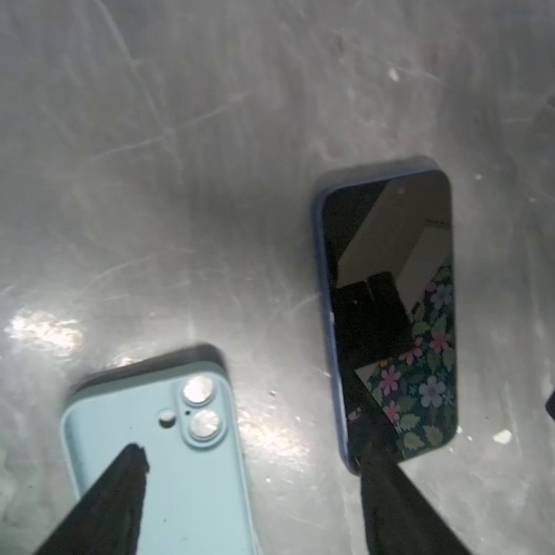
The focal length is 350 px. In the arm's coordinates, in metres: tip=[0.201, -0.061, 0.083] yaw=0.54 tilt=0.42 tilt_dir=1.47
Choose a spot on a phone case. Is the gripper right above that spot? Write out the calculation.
Phone case: pixel (196, 538)
Where the gripper would land: (212, 356)
Gap right in the image ≈ -0.009 m
Gap up in the image ≈ -0.093 m
Image right, in the arm's axes = (cos(yaw), sin(yaw)) = (cos(0.54), sin(0.54)) = (0.858, 0.514)
Image up, in the arm's axes = (-sin(yaw), cos(yaw)) = (-0.514, 0.858)
Move = gap right × image right + gap up × image up = -0.009 × (0.858, 0.514) + (-0.093) × (-0.514, 0.858) = (0.040, -0.084) m
New position = tip + move = (0.201, -0.061) + (0.040, -0.084) = (0.241, -0.145) m
Length of the move = √(0.040² + (-0.084)²) = 0.093 m
Lined up (within 0.02 m)? 0.093 ≥ 0.02, so no
